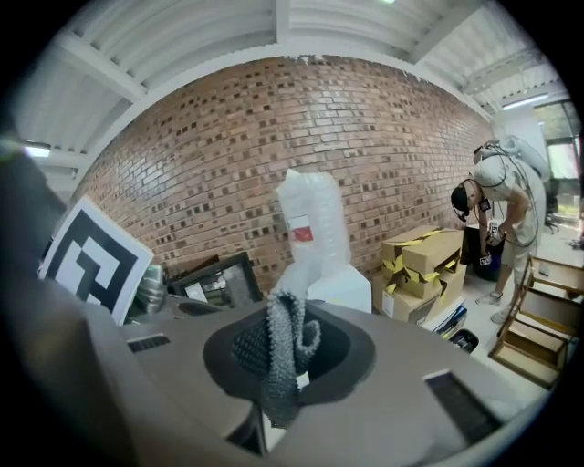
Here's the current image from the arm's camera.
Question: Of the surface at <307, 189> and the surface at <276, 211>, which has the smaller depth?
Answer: The surface at <307, 189>.

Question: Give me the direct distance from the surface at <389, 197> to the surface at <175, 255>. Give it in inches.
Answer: 62.6 inches.

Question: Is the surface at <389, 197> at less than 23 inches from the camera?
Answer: No.

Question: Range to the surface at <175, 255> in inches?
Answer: 32.0 inches.

